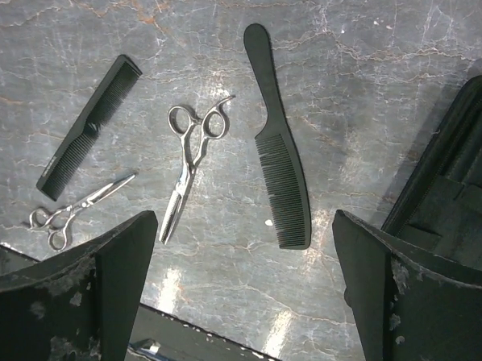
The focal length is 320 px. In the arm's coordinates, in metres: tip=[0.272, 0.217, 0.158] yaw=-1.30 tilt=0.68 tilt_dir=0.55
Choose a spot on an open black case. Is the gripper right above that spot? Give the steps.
Open black case: pixel (459, 188)
Spot straight below the gripper: (279, 162)
Error right in the image ≈ 0.146 m
Error up in the image ≈ -0.015 m
Image right, in the arm's axes = (cos(yaw), sin(yaw)) = (cos(-1.30), sin(-1.30)) = (0.267, -0.964)
Image up, in the arm's axes = (-sin(yaw), cos(yaw)) = (0.964, 0.267)
Move = error right · image right + error up · image up = 0.146 · (0.267, -0.964) + (-0.015) · (0.964, 0.267) = (0.025, -0.145) m
Target = tip + move = (0.272, 0.217) + (0.025, -0.145) = (0.297, 0.072) m
Length of the move = √(0.025² + (-0.145)²) = 0.147 m
Lined up (within 0.02 m)? 0.147 ≥ 0.02, so no
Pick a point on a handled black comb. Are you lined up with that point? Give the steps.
Handled black comb: pixel (276, 140)
Spot straight below the gripper: (279, 162)
Error right in the image ≈ -0.003 m
Error up in the image ≈ 0.019 m
Image right, in the arm's axes = (cos(yaw), sin(yaw)) = (cos(-1.30), sin(-1.30)) = (0.267, -0.964)
Image up, in the arm's axes = (-sin(yaw), cos(yaw)) = (0.964, 0.267)
Move = error right · image right + error up · image up = -0.003 · (0.267, -0.964) + 0.019 · (0.964, 0.267) = (0.018, 0.008) m
Target = tip + move = (0.272, 0.217) + (0.018, 0.008) = (0.290, 0.225) m
Length of the move = √(0.018² + 0.008²) = 0.01970 m
Lined up (within 0.02 m)? 0.01970 < 0.02, so yes
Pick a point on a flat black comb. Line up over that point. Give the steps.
Flat black comb: pixel (89, 127)
Spot straight below the gripper: (279, 162)
Error right in the image ≈ -0.192 m
Error up in the image ≈ 0.029 m
Image right, in the arm's axes = (cos(yaw), sin(yaw)) = (cos(-1.30), sin(-1.30)) = (0.267, -0.964)
Image up, in the arm's axes = (-sin(yaw), cos(yaw)) = (0.964, 0.267)
Move = error right · image right + error up · image up = -0.192 · (0.267, -0.964) + 0.029 · (0.964, 0.267) = (-0.023, 0.193) m
Target = tip + move = (0.272, 0.217) + (-0.023, 0.193) = (0.249, 0.410) m
Length of the move = √((-0.023)² + 0.193²) = 0.194 m
Lined up to begin with (within 0.02 m)? 0.194 ≥ 0.02, so no
